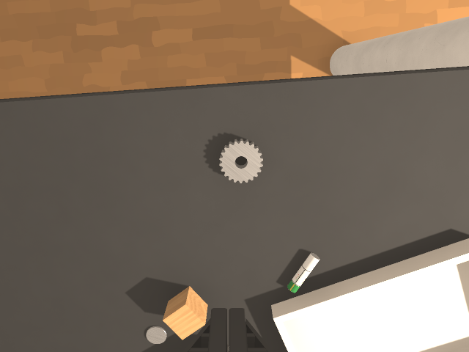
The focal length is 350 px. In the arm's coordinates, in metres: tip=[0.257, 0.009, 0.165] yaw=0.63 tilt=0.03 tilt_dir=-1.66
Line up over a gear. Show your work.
Gear: at (245, 169)
Going straight down, the gripper lands at: (233, 183)
Offset right in the picture ≈ 0.012 m
Offset up in the picture ≈ 0.018 m
Picture right, in the arm's axes = (cos(yaw), sin(yaw)) = (cos(0.63), sin(0.63)) = (0.808, 0.589)
Picture up, in the arm's axes = (-sin(yaw), cos(yaw)) = (-0.589, 0.808)
Move = offset right × picture right + offset up × picture up = 0.012 × (0.808, 0.589) + 0.018 × (-0.589, 0.808) = (-0.001, 0.022) m
Goal = tip + move = (0.257, 0.009) + (-0.001, 0.022) = (0.256, 0.031) m
Length of the move = √((-0.001)² + 0.022²) = 0.022 m
Lined up already (within 0.02 m)? 0.022 ≥ 0.02, so no
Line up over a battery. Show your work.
Battery: at (303, 272)
Going straight down, the gripper lands at: (233, 183)
Offset right in the picture ≈ 0.071 m
Offset up in the picture ≈ -0.088 m
Picture right, in the arm's axes = (cos(yaw), sin(yaw)) = (cos(0.63), sin(0.63)) = (0.808, 0.589)
Picture up, in the arm's axes = (-sin(yaw), cos(yaw)) = (-0.589, 0.808)
Move = offset right × picture right + offset up × picture up = 0.071 × (0.808, 0.589) + (-0.088) × (-0.589, 0.808) = (0.109, -0.029) m
Goal = tip + move = (0.257, 0.009) + (0.109, -0.029) = (0.366, -0.020) m
Length of the move = √(0.109² + (-0.029)²) = 0.113 m
Lined up already (within 0.02 m)? 0.113 ≥ 0.02, so no
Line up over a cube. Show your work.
Cube: at (185, 313)
Going straight down, the gripper lands at: (233, 183)
Offset right in the picture ≈ -0.044 m
Offset up in the picture ≈ -0.123 m
Picture right, in the arm's axes = (cos(yaw), sin(yaw)) = (cos(0.63), sin(0.63)) = (0.808, 0.589)
Picture up, in the arm's axes = (-sin(yaw), cos(yaw)) = (-0.589, 0.808)
Move = offset right × picture right + offset up × picture up = -0.044 × (0.808, 0.589) + (-0.123) × (-0.589, 0.808) = (0.037, -0.125) m
Goal = tip + move = (0.257, 0.009) + (0.037, -0.125) = (0.294, -0.116) m
Length of the move = √(0.037² + (-0.125)²) = 0.130 m
Lined up already (within 0.02 m)? 0.130 ≥ 0.02, so no
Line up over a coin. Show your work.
Coin: at (156, 334)
Going straight down, the gripper lands at: (233, 183)
Offset right in the picture ≈ -0.081 m
Offset up in the picture ≈ -0.172 m
Picture right, in the arm's axes = (cos(yaw), sin(yaw)) = (cos(0.63), sin(0.63)) = (0.808, 0.589)
Picture up, in the arm's axes = (-sin(yaw), cos(yaw)) = (-0.589, 0.808)
Move = offset right × picture right + offset up × picture up = -0.081 × (0.808, 0.589) + (-0.172) × (-0.589, 0.808) = (0.036, -0.187) m
Goal = tip + move = (0.257, 0.009) + (0.036, -0.187) = (0.293, -0.178) m
Length of the move = √(0.036² + (-0.187)²) = 0.190 m
Lined up already (within 0.02 m)? 0.190 ≥ 0.02, so no
